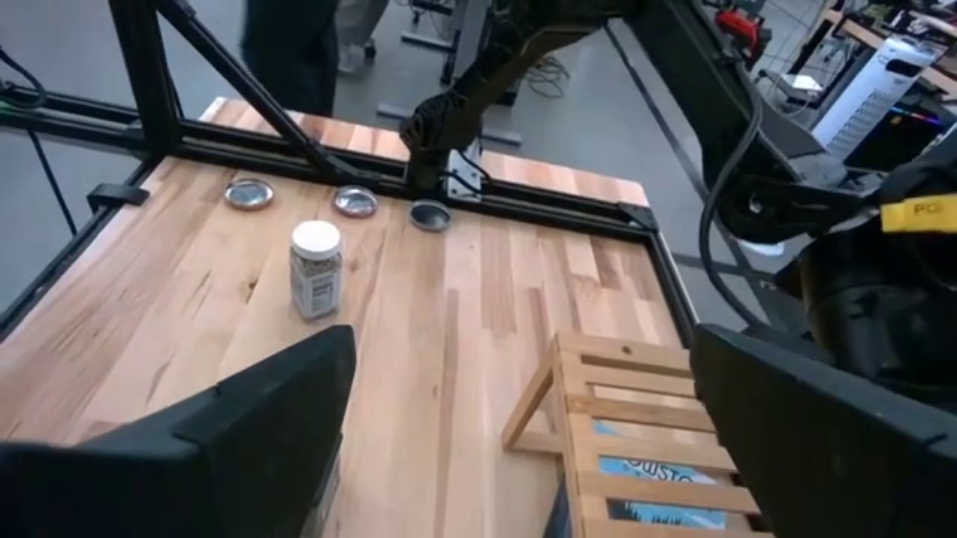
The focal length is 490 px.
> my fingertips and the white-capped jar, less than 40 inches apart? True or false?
True.
